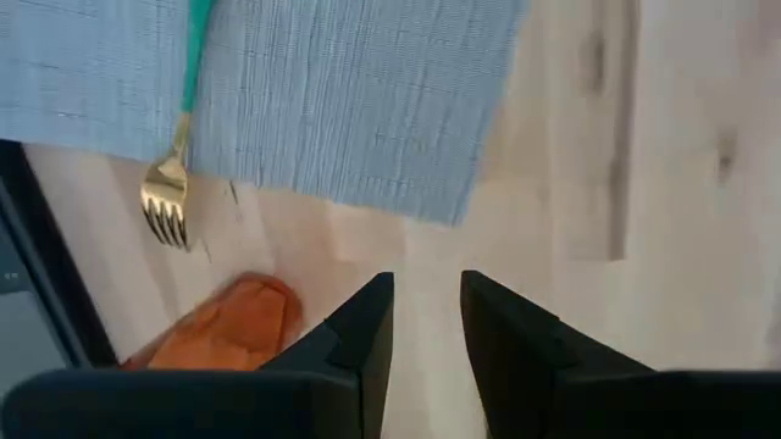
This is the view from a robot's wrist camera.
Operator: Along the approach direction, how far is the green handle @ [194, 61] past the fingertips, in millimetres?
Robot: The green handle @ [194, 61] is 134 millimetres ahead.
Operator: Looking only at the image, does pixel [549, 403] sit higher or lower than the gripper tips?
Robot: In the image, pixel [549, 403] appears lower than the gripper tips.
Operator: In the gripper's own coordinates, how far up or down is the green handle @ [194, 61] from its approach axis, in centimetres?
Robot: Move the gripper 6.5 centimetres up.
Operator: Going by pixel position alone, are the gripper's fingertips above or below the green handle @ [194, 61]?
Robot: The gripper's fingertips appear below the green handle @ [194, 61] in the photo.
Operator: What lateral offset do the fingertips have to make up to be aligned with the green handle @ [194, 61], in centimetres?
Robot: 11.9 centimetres left or so.
